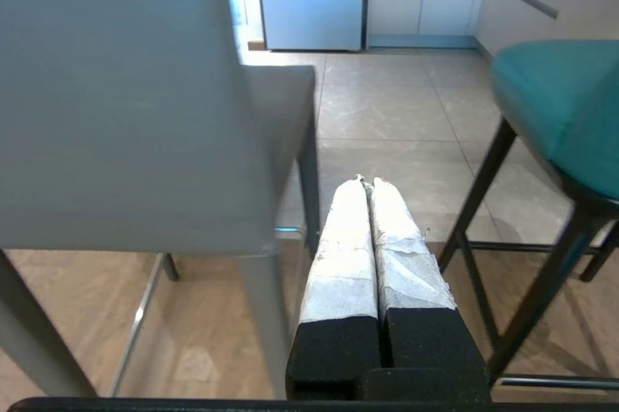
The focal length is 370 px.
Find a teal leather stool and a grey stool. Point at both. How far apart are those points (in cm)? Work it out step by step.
Teal leather stool: pixel (598, 96), depth ~ 37.3 cm
Grey stool: pixel (137, 138), depth ~ 27.5 cm
Gap in the image plane ~ 42.3 cm
Depth gap = 37.3 - 27.5 = 9.8 cm
Straight-line distance = sqrt(gap in the image plane**2 + depth gap**2) = sqrt(42.3**2 + 9.8**2) = 43.4 cm
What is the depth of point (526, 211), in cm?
122.7
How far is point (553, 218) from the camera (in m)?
1.196
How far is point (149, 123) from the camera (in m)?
0.266
